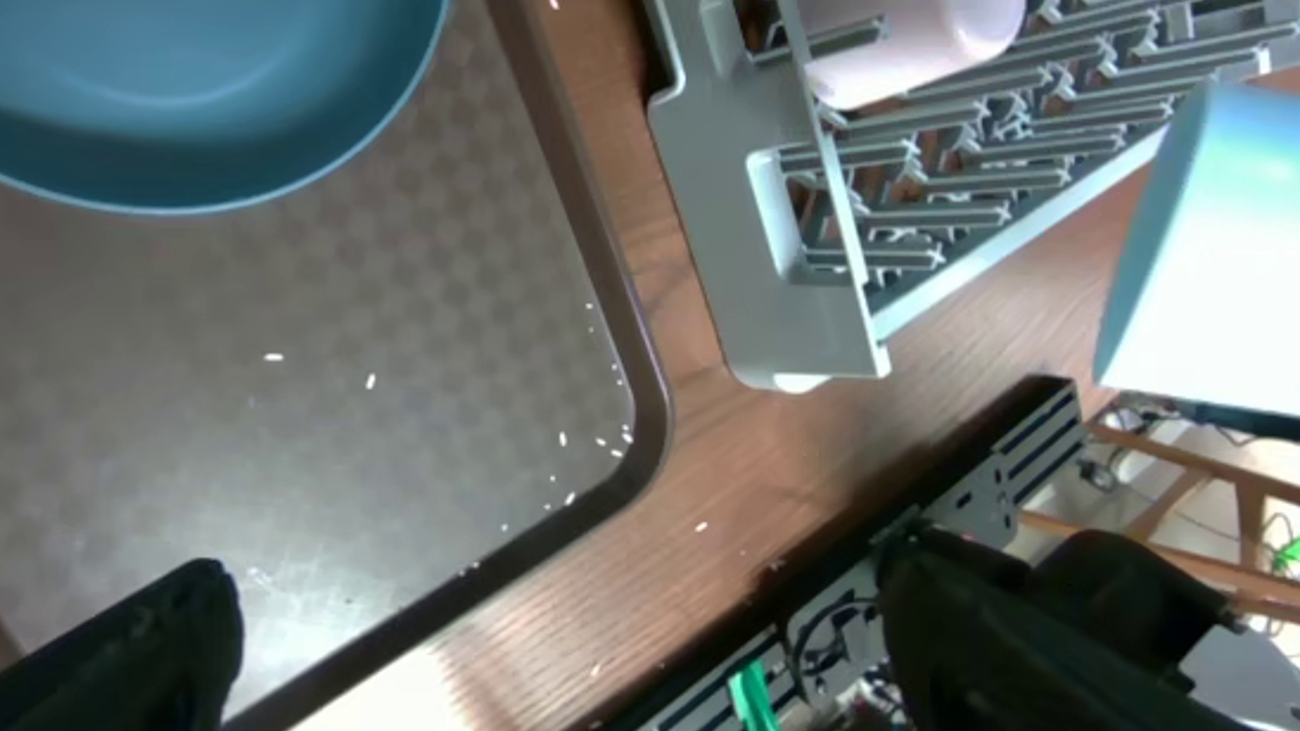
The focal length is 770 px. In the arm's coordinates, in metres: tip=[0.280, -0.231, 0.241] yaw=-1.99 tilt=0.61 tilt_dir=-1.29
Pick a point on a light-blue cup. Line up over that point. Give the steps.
Light-blue cup: at (1206, 312)
Going straight down, the gripper lands at: (266, 366)
Offset right in the picture: about 0.163 m
Offset up in the picture: about 0.031 m
Picture right, in the arm's axes = (cos(yaw), sin(yaw)) = (cos(-1.99), sin(-1.99)) = (-0.407, -0.913)
Picture up, in the arm's axes = (-sin(yaw), cos(yaw)) = (0.913, -0.407)
Move = offset right * picture right + offset up * picture up = 0.163 * (-0.407, -0.913) + 0.031 * (0.913, -0.407) = (-0.038, -0.161) m
Target = tip + move = (0.280, -0.231) + (-0.038, -0.161) = (0.242, -0.392) m
Length of the move = sqrt((-0.038)^2 + (-0.161)^2) = 0.165 m
Already lined up (within 0.02 m)? 0.165 >= 0.02, so no
